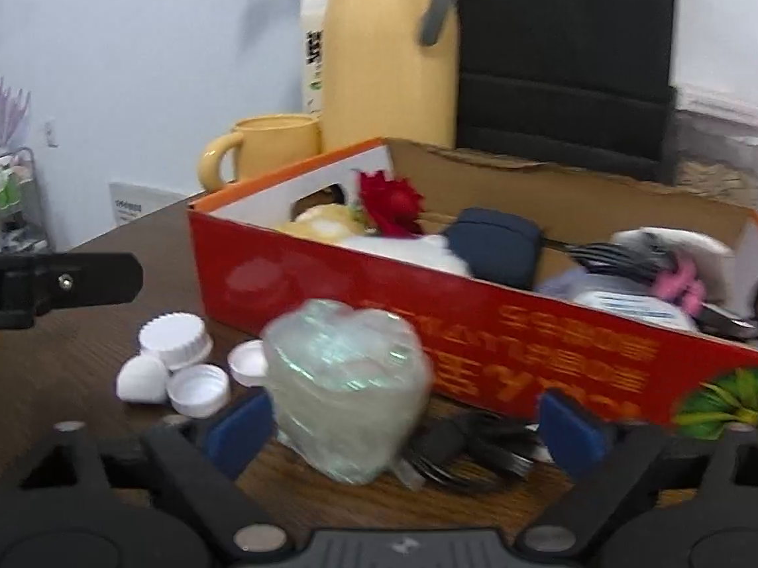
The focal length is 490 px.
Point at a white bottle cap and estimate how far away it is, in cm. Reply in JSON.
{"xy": [179, 339], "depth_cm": 23.3}
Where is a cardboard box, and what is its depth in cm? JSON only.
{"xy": [499, 345], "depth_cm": 19.3}
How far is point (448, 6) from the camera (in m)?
0.381
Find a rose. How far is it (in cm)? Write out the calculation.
Location: (389, 202)
Edge pixels: (361, 203), (421, 203)
Size in pixels = 421 − 361 = 60 px
Actual size ≈ 3.5 cm
Distance from the camera = focal length × actual size ÷ size in pixels = 490 × 3.5 ÷ 60 = 28.6 cm
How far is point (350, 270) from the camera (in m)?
0.211
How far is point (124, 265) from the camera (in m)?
0.154
